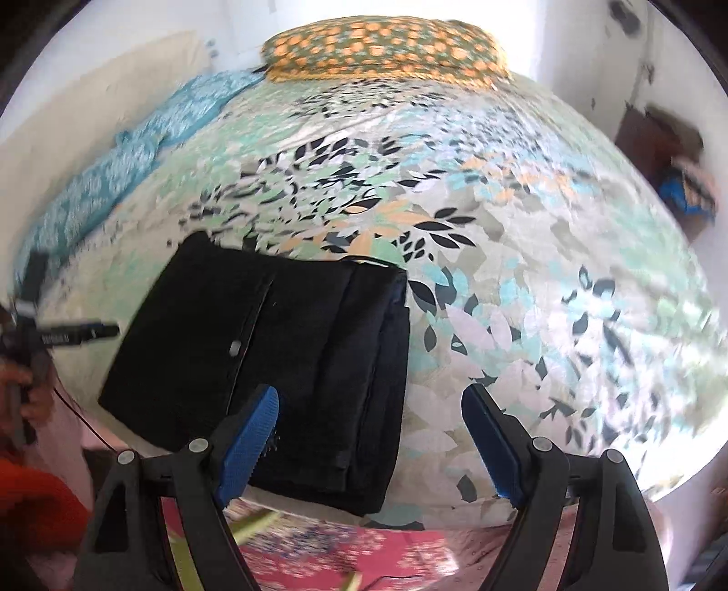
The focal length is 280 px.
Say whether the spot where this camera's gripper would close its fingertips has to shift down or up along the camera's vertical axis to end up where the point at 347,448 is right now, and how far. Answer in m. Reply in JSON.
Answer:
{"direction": "down", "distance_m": 0.046}

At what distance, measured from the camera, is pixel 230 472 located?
2.52 inches

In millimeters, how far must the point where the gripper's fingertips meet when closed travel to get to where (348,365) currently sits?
53

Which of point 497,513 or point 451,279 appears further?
point 451,279

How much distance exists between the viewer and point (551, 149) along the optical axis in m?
0.445

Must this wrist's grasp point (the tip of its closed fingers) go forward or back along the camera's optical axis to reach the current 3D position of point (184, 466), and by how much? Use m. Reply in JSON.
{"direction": "back", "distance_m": 0.071}

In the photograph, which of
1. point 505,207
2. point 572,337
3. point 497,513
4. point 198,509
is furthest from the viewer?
point 505,207

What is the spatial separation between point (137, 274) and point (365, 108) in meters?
0.646

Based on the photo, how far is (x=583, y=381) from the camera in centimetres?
21.0

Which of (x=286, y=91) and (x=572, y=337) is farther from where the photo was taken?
(x=286, y=91)

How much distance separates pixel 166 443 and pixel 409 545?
58.4cm

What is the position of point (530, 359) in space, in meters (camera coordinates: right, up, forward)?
(0.153, -0.044, 0.231)

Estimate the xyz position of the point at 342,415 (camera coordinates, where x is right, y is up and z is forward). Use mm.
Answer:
(-16, -65, 167)

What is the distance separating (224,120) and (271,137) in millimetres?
395

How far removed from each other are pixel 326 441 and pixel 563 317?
264 mm

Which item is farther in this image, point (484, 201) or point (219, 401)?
point (484, 201)

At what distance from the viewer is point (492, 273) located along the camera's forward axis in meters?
0.287

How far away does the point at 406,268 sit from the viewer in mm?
301

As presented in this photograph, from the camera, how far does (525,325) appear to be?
249mm

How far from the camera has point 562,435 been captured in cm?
18.5

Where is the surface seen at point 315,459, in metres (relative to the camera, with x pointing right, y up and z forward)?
(-0.033, -0.092, 0.157)

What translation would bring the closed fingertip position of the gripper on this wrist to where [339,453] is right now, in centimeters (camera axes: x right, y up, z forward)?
(-1.9, -4.9, 2.6)

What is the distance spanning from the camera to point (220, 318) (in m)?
0.223

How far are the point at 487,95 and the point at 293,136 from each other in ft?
2.097

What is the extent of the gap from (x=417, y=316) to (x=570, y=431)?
7.38 inches

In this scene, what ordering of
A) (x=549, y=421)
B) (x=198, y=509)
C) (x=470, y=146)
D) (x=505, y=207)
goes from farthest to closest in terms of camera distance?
(x=470, y=146)
(x=505, y=207)
(x=549, y=421)
(x=198, y=509)

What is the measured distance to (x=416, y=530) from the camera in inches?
6.90
